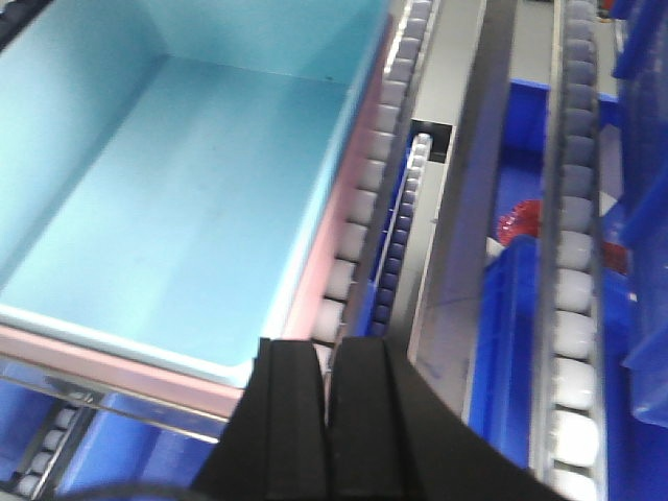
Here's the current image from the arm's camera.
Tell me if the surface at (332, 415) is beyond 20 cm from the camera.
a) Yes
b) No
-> b)
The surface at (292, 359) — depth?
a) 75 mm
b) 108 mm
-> b)
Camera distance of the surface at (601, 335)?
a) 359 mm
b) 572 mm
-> a)
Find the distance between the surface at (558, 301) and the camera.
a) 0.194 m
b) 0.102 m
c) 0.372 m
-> c)
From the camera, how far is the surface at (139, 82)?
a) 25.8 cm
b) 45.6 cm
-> b)
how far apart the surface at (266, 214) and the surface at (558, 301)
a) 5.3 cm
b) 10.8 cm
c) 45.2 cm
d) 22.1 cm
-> d)
